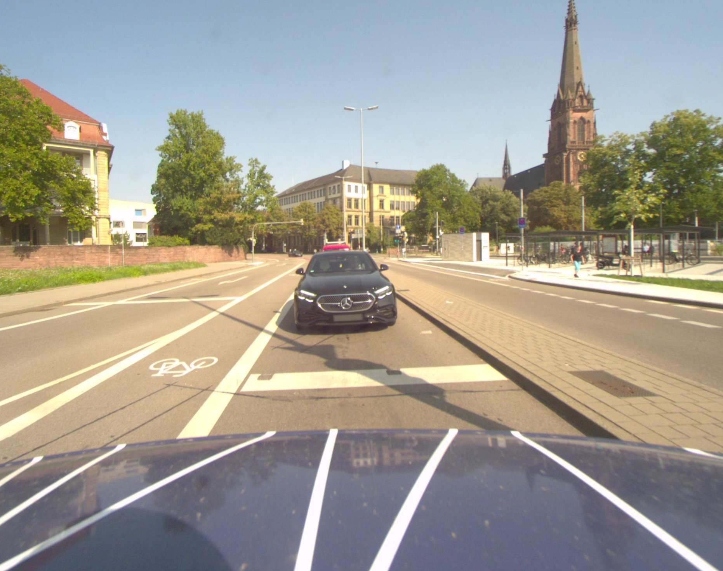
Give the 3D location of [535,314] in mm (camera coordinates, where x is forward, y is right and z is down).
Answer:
(8455, 3876, 611)

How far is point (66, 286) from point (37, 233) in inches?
1371

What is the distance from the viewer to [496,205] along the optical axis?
81114mm

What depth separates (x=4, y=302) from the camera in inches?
451

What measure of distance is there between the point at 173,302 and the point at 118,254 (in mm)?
29011

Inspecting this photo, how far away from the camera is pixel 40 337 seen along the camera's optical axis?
7383 mm

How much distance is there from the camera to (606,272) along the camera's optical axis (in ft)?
73.5

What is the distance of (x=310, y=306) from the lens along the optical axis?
6352 millimetres

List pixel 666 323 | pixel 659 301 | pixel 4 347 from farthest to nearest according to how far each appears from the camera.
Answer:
pixel 659 301
pixel 666 323
pixel 4 347

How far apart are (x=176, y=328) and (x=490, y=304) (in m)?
7.80

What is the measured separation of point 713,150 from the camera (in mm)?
50164

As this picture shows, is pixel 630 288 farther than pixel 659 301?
Yes

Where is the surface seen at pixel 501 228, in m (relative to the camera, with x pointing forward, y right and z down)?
(81.31, 30.91, -13.14)

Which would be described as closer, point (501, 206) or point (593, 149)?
point (593, 149)

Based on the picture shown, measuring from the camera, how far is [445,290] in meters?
12.7

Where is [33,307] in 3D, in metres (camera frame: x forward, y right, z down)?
(10.63, -10.60, 0.72)

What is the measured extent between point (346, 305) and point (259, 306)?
5451mm

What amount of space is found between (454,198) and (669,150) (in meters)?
35.2

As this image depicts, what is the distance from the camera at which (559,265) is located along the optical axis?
2826 cm

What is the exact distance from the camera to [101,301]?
41.4 ft

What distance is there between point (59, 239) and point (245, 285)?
38907mm

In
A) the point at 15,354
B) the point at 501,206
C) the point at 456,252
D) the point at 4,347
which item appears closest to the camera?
the point at 15,354
